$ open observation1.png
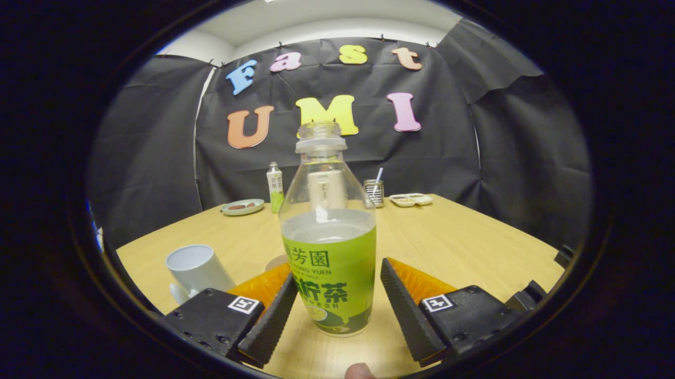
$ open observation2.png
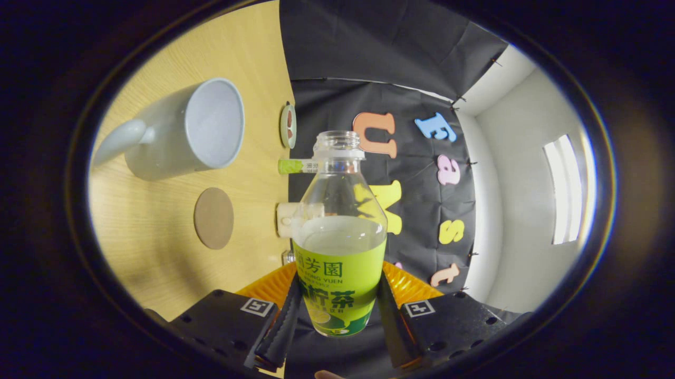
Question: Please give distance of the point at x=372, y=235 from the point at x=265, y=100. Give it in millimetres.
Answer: 607

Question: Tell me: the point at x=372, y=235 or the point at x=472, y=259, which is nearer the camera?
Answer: point at x=372, y=235

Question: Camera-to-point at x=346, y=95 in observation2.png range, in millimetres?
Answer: 881

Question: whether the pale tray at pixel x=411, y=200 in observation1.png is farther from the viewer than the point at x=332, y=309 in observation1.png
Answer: Yes

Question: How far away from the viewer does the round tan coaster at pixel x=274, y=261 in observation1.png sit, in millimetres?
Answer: 268

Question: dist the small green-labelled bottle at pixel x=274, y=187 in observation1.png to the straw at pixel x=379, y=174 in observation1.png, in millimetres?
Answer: 427

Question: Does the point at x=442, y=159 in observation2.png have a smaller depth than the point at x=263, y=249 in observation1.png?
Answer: No

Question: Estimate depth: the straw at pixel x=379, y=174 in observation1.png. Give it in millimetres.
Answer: 700

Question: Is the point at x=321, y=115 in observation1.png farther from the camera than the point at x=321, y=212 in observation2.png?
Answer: Yes

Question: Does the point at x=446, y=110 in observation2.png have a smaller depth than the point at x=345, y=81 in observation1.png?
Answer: No

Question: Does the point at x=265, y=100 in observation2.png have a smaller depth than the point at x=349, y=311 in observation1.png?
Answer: No

